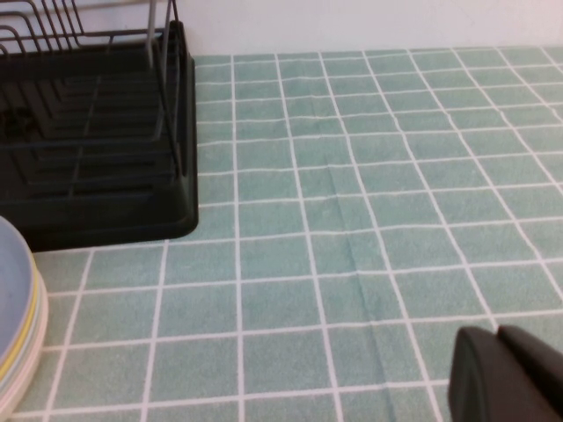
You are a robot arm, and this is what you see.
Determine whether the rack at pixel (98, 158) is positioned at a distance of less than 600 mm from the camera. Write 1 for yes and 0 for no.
1
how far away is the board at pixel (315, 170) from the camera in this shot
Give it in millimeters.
Not in this picture
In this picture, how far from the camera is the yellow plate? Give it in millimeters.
295
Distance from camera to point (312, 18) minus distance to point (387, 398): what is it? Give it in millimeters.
273
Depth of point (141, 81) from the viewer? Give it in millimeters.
537
